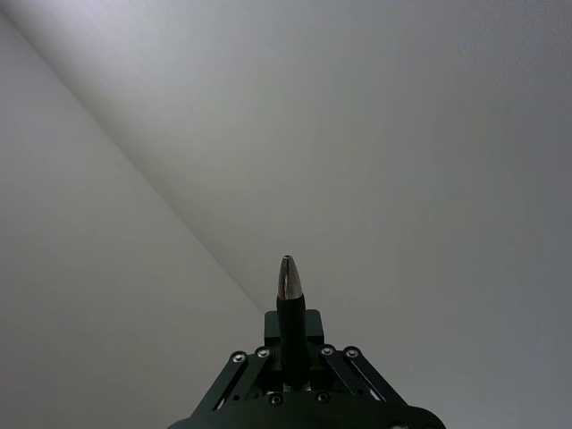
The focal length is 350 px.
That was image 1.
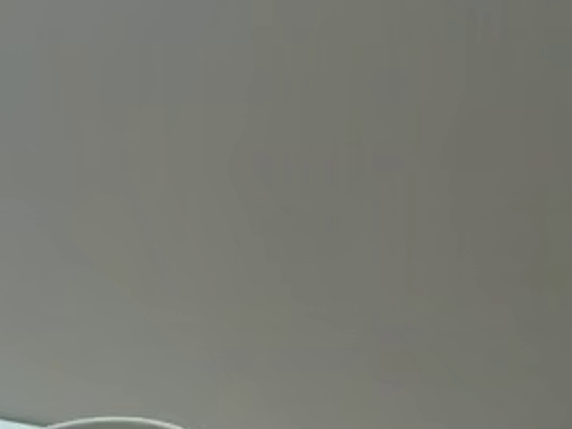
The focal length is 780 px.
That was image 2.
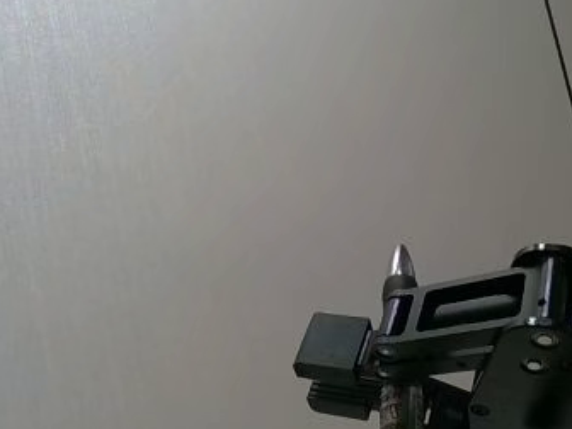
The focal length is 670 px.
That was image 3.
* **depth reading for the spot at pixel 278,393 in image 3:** 383 mm
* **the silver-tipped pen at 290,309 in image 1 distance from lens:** 136 mm
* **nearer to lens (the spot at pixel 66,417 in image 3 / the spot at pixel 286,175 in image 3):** the spot at pixel 66,417 in image 3
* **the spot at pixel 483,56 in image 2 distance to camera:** 338 mm
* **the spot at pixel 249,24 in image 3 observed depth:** 438 mm
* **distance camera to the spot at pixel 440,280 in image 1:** 341 mm
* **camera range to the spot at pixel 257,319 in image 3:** 392 mm
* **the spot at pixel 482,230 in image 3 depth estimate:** 459 mm
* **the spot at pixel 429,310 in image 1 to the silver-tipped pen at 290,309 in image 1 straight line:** 296 mm
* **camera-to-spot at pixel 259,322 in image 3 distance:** 391 mm
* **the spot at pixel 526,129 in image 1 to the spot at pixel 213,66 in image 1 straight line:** 307 mm
